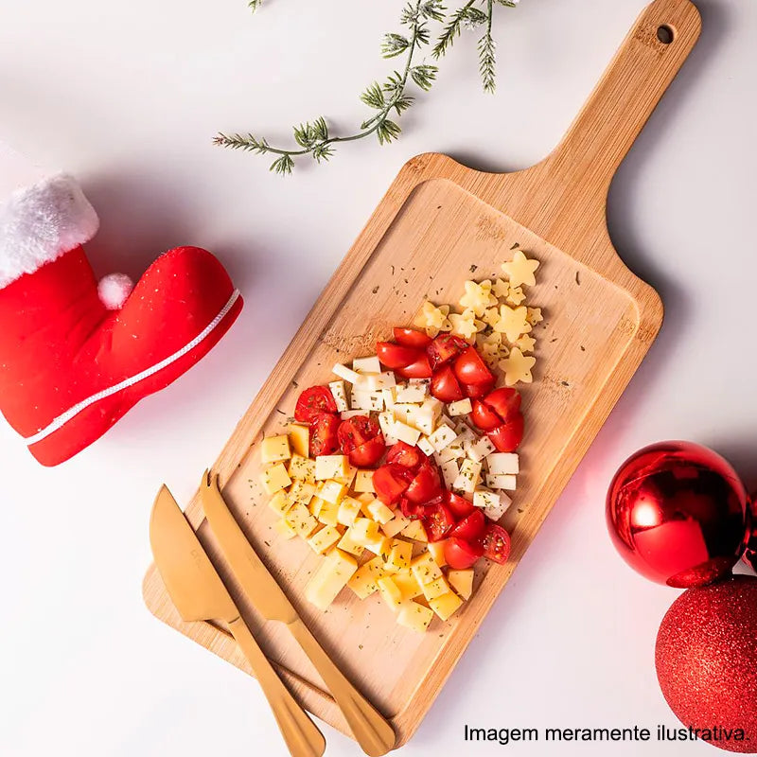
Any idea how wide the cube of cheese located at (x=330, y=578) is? 1.5cm or so.
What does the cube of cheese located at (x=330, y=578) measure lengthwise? Around 2.9cm long.
